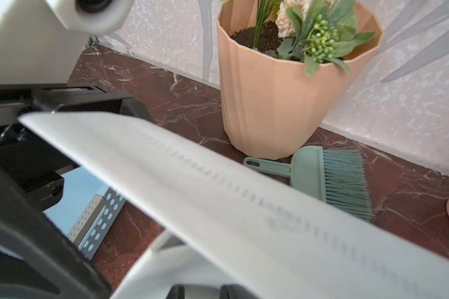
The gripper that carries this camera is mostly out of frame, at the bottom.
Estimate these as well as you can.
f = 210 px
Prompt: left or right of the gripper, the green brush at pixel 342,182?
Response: right

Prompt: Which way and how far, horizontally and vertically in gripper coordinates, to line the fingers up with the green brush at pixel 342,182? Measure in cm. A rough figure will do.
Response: right 22, then down 8

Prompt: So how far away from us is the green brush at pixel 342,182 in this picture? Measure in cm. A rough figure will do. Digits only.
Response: 34

